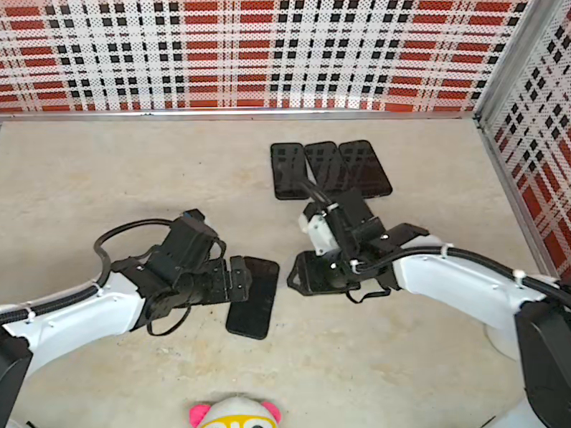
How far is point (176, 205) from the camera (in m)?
1.076
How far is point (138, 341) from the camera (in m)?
0.902
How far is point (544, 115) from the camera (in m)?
1.058
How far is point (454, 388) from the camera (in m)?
0.843
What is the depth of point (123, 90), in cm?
124.9
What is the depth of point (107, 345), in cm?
88.8
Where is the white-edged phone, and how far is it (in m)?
(361, 161), 1.145 m
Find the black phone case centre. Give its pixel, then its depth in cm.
(291, 179), 113.2 cm
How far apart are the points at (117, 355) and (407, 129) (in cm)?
81.4
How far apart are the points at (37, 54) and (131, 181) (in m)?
0.352
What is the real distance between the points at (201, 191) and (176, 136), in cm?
17.6
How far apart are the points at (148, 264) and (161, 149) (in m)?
0.509
